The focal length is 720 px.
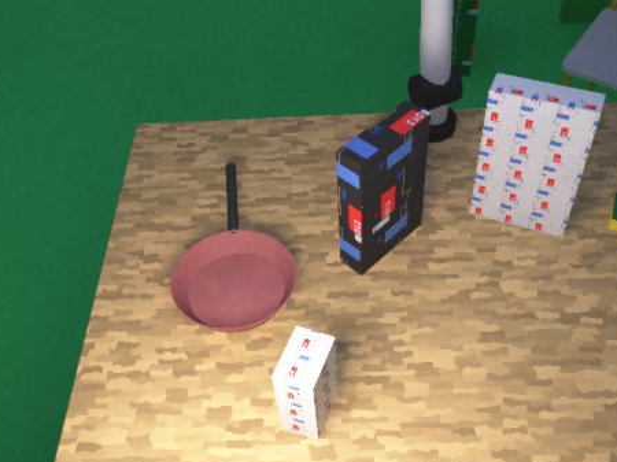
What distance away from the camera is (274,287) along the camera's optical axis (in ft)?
4.544

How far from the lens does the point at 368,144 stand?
121.4 centimetres

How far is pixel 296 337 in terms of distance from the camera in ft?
3.634

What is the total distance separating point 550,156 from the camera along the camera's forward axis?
130.2cm

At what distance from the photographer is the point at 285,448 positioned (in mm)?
1167

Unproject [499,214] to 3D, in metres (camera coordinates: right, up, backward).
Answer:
(0.386, 0.033, -1.455)

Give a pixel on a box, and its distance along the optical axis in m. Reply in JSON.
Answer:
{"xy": [306, 381], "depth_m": 1.055}

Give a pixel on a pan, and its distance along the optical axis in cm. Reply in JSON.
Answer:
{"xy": [233, 274], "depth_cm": 141.1}

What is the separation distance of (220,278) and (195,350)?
6.42 inches

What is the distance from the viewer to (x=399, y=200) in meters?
1.347

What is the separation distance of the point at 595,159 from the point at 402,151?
55.8 cm

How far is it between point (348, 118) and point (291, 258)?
479mm

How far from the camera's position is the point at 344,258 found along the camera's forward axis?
140.5 cm

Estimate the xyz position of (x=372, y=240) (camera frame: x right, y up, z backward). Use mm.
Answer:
(119, -18, -1350)

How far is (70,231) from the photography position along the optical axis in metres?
2.615
